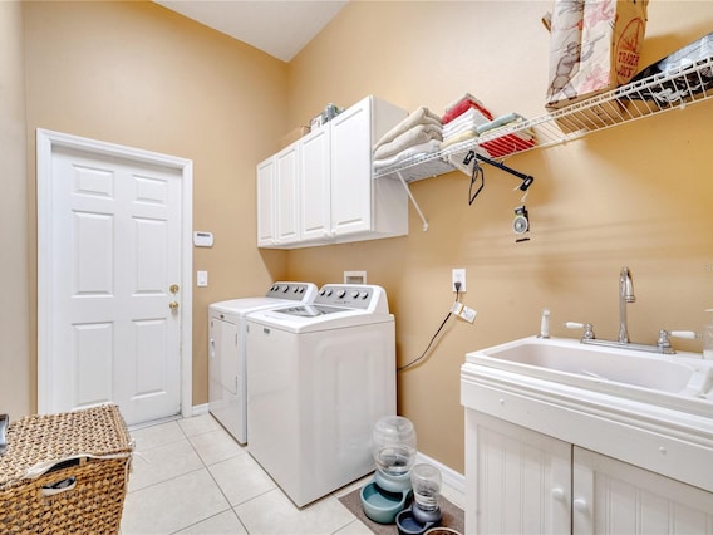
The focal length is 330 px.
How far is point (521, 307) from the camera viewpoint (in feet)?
5.13

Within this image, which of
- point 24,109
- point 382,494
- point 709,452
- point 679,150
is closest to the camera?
point 709,452

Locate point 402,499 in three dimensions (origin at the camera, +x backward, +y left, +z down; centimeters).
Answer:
(-163, -22, 115)

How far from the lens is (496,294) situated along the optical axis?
1.66m

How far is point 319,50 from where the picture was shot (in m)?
2.90

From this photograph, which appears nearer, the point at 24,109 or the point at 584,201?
the point at 584,201

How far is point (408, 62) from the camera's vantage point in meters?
2.12

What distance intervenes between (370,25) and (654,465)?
2.80 meters

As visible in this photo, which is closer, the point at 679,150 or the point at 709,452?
the point at 709,452

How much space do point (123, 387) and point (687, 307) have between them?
3.25 m

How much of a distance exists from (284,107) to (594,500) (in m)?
3.58

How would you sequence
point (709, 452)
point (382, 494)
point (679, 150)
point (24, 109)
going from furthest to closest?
point (24, 109) → point (382, 494) → point (679, 150) → point (709, 452)

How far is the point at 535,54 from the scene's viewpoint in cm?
153

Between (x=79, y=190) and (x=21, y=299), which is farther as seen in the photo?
(x=79, y=190)

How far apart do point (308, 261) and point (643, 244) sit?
231cm

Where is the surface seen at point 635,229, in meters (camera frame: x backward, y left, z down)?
(-1.26, -1.04, -0.14)

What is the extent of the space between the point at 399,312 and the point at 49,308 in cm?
232

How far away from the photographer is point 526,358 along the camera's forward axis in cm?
138

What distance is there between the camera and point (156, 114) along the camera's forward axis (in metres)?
2.56

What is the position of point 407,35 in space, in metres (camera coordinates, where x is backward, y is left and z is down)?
(-2.12, -0.32, -1.49)

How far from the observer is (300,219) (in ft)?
8.11

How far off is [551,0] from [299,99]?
225cm

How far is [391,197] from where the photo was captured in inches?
79.1
